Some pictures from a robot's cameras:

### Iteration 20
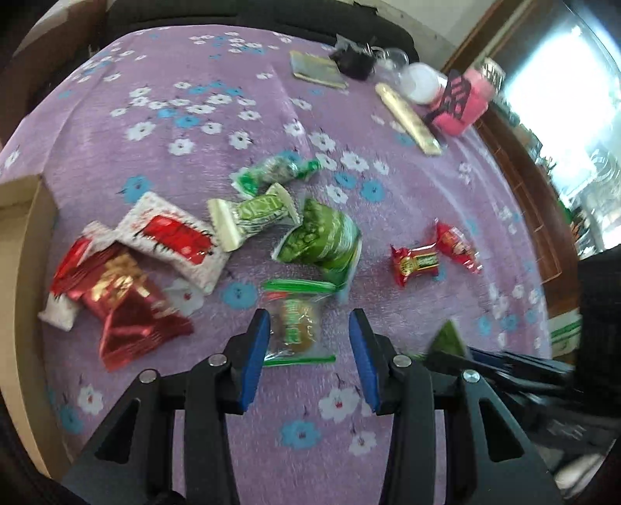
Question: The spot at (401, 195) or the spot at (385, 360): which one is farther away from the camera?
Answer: The spot at (401, 195).

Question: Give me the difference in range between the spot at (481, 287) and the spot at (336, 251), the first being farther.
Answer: 8 centimetres.

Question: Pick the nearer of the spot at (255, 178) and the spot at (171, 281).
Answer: The spot at (171, 281).

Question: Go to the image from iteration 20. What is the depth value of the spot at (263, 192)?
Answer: 15 centimetres.


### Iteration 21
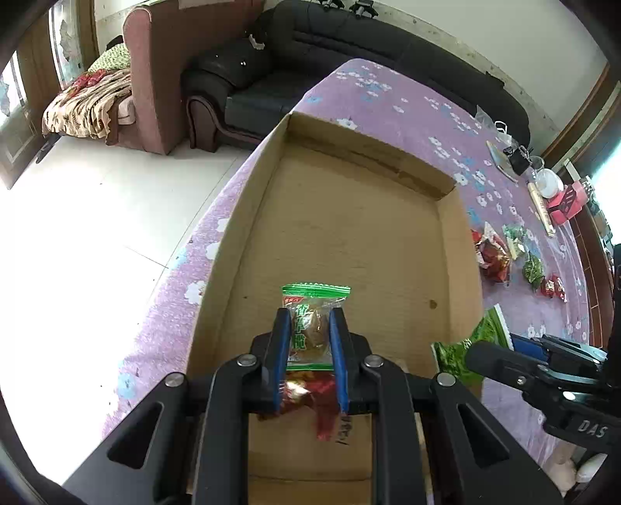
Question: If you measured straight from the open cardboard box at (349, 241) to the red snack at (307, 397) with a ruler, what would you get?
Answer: 12 centimetres.

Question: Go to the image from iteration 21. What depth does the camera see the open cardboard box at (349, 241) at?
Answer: 19 centimetres.

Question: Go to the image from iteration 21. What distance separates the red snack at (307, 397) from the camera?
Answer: 11 centimetres.

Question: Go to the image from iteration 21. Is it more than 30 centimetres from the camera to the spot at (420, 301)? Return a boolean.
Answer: False

